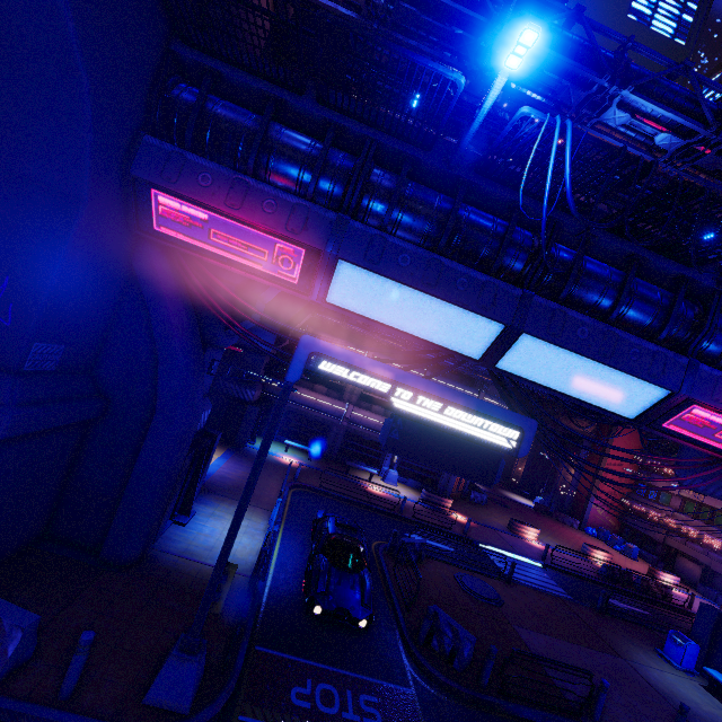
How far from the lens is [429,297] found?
9070mm

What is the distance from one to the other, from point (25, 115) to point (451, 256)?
31.0 ft

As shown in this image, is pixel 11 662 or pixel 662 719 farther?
pixel 662 719

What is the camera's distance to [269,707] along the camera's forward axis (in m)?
7.43

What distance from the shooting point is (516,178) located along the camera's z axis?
29.5 ft

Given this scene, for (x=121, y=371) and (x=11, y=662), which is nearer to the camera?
(x=11, y=662)

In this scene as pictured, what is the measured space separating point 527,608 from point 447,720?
884cm

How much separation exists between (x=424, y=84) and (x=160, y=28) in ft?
19.6

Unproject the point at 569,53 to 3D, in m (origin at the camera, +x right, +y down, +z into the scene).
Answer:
(8.41, -12.42, 14.59)

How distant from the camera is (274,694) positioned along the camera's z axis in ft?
25.5

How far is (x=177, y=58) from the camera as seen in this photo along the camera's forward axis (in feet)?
27.4

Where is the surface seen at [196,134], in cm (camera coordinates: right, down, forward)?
(-391, -539, 860)

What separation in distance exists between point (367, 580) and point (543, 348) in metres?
8.62

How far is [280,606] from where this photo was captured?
10.5m

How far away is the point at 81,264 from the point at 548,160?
25415 mm

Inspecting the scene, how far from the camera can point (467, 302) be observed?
29.5ft

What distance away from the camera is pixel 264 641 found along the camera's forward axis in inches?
356

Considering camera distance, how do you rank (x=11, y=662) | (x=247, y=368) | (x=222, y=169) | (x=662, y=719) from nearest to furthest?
1. (x=11, y=662)
2. (x=222, y=169)
3. (x=662, y=719)
4. (x=247, y=368)

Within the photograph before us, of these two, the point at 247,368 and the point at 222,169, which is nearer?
the point at 222,169

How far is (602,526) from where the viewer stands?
38062 mm

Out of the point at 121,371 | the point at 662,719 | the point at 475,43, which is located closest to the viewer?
the point at 121,371

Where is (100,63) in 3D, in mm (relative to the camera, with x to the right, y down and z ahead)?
(-4789, -5475, 6648)

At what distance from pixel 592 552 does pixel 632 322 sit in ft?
84.5
